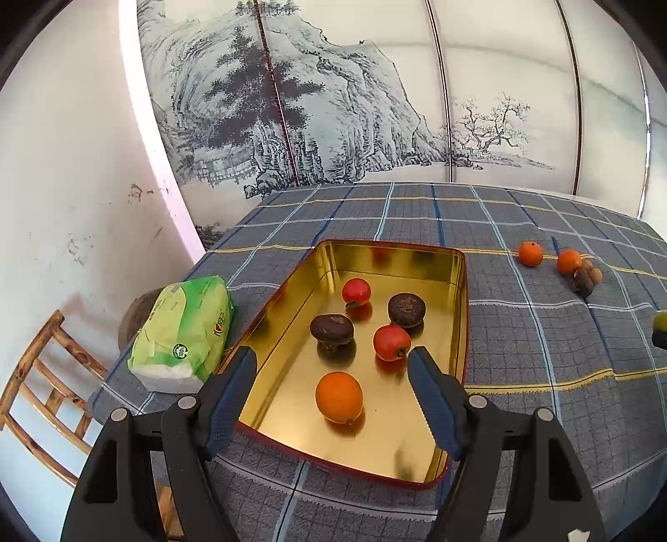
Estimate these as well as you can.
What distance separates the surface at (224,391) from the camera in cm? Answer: 7.8 centimeters
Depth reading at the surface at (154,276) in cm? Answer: 84.5 centimeters
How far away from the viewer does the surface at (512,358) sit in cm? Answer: 19.3 centimeters
